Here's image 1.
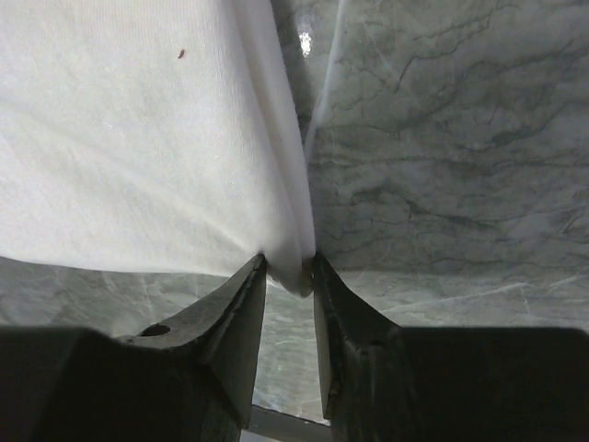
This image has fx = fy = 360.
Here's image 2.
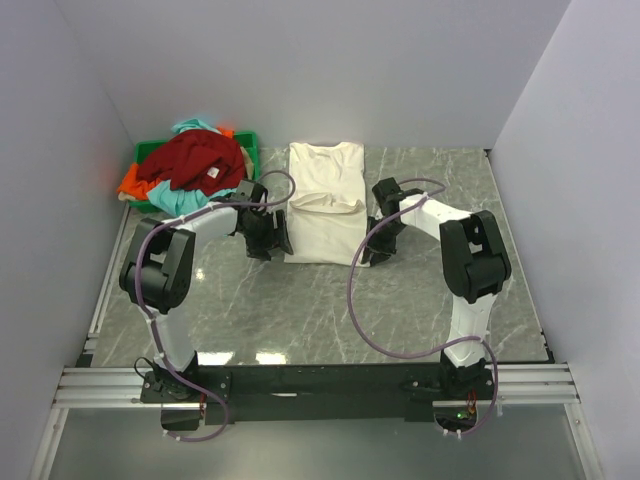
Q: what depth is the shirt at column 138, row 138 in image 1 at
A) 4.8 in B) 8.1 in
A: A
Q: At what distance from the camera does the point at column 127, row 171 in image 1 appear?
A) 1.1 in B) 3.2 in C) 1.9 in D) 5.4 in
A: D
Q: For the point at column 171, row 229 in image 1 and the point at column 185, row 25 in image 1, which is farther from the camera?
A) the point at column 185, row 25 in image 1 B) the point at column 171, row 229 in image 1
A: B
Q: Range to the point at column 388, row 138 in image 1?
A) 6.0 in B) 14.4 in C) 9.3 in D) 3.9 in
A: D
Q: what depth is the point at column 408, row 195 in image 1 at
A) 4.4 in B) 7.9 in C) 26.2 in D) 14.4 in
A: A
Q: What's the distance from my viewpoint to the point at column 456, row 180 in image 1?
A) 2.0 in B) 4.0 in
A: B
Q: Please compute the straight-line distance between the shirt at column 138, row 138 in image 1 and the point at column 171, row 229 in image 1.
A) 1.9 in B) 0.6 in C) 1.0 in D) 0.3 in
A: A
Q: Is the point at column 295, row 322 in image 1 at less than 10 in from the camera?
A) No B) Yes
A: B
